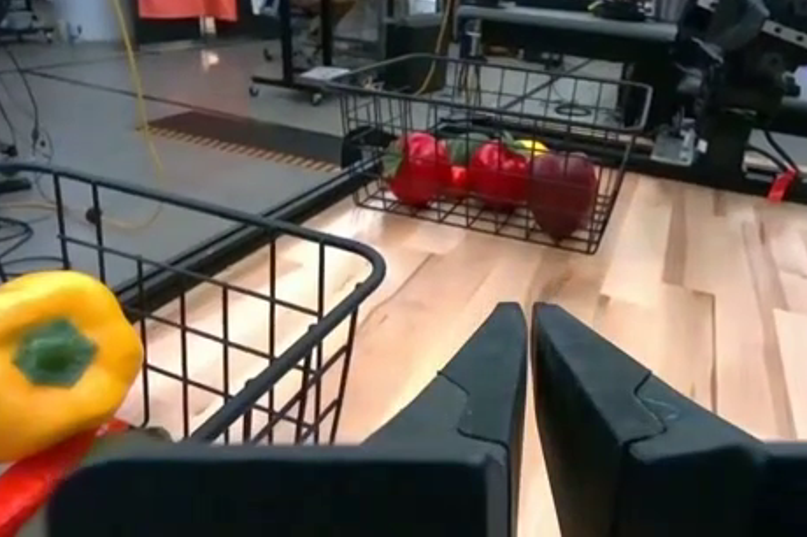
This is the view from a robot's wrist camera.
If the picture loses rows of pixels from its bottom, does the yellow pepper @ [25, 351] outlast the red tomato @ [414, 160]?
(A) no (B) yes
A
If the red tomato @ [414, 160] were nudged slightly leftward in the image, would it get farther sideways from the yellow pepper @ [25, 351]?
(A) no (B) yes
A
Would cropping away the right half of this picture keep the yellow pepper @ [25, 351] in view?
(A) no (B) yes
B
